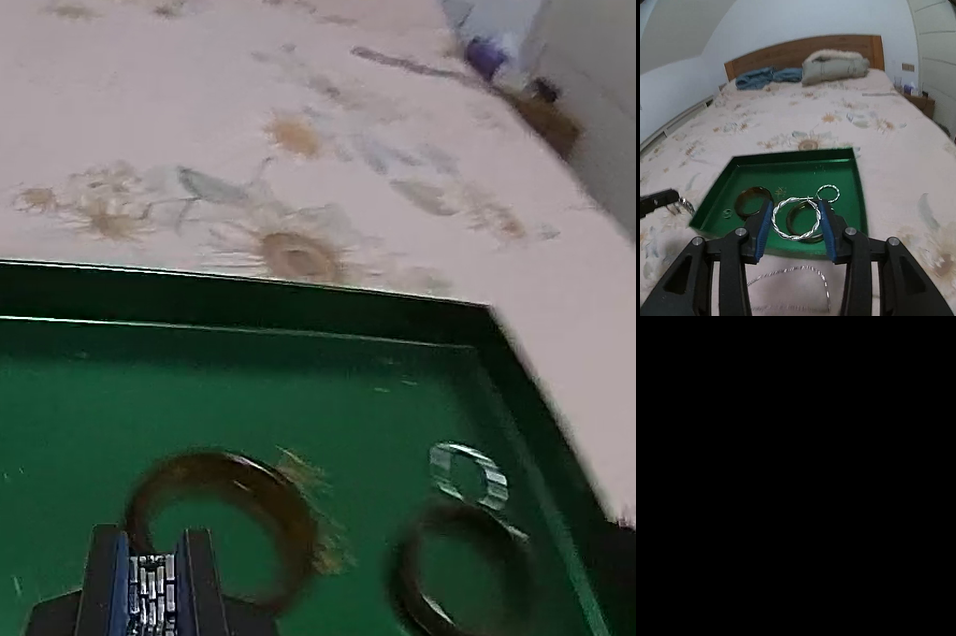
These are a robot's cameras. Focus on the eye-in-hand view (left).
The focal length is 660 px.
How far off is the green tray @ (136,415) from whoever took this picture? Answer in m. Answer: Somewhere near 0.272 m.
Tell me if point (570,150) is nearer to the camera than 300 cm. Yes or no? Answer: yes
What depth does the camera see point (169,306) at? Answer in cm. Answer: It's 31.3 cm away.
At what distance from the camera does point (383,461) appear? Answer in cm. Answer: It's about 30.9 cm away.
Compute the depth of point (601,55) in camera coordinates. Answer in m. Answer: Point (601,55) sits about 1.539 m away.
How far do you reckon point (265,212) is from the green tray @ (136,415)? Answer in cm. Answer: Straight line: 20.1 cm.
